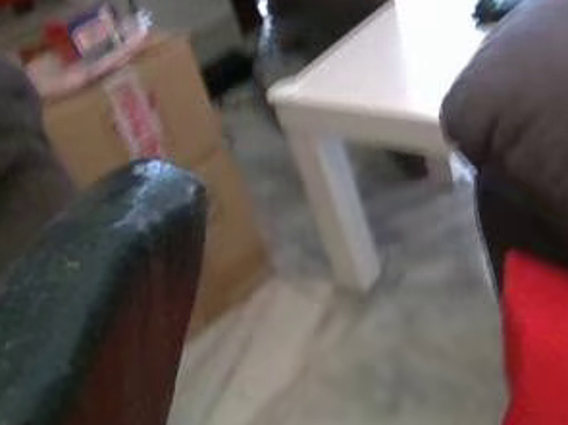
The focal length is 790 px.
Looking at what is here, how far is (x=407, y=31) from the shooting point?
1.027 m

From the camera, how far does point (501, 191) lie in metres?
0.477

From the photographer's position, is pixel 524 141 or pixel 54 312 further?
pixel 524 141

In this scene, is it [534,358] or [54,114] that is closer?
[534,358]

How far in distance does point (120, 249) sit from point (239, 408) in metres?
1.013

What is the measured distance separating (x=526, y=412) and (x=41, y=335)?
41.2cm

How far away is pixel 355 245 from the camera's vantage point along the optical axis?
110.3 centimetres

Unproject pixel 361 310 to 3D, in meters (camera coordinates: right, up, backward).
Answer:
(0.112, -0.140, -1.129)

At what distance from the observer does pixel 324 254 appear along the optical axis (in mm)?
1250

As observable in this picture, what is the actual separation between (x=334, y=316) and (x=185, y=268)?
1051 millimetres

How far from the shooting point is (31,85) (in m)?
0.790

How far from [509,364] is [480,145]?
13.2 cm

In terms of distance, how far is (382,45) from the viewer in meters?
1.016

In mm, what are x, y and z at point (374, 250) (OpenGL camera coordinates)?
(142, -60, -1220)

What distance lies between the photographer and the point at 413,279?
45.10 inches

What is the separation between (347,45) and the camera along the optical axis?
1046 millimetres

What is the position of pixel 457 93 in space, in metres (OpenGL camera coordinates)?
(0.109, 0.075, -0.481)

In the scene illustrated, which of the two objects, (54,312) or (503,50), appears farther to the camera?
(503,50)

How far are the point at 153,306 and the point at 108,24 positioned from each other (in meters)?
0.994

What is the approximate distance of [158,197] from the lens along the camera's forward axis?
0.092 metres

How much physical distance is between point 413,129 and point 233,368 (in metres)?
0.449

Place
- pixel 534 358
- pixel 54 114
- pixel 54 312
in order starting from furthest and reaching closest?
pixel 54 114 > pixel 534 358 > pixel 54 312

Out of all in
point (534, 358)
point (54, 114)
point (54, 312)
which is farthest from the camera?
point (54, 114)
